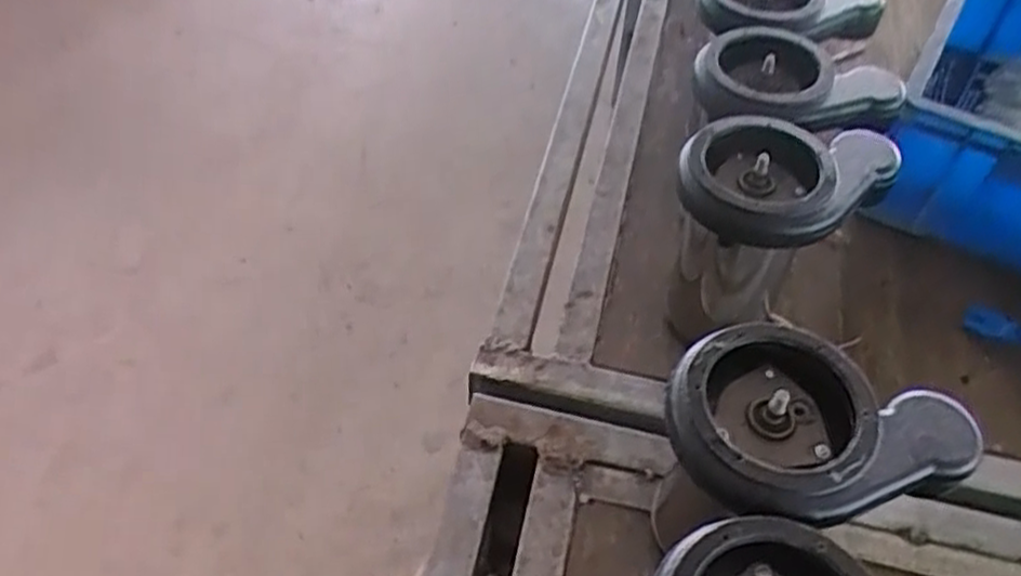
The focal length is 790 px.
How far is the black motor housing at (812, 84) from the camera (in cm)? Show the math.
Edge pixels: (694, 68), (906, 91)
Actual size ≈ 18.4 cm
Apparent size = √((906 − 694)² + (91 − 68)²) = 213 px
Distance from the camera = focal length × actual size / apparent size = 790 × 18.4 / 213 = 68.2 cm
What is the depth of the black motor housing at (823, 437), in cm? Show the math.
Edge pixels: (688, 349), (969, 476)
Actual size ≈ 18.2 cm
Apparent size = √((969 − 688)² + (476 − 349)²) = 308 px
Distance from the camera = focal length × actual size / apparent size = 790 × 18.2 / 308 = 46.7 cm
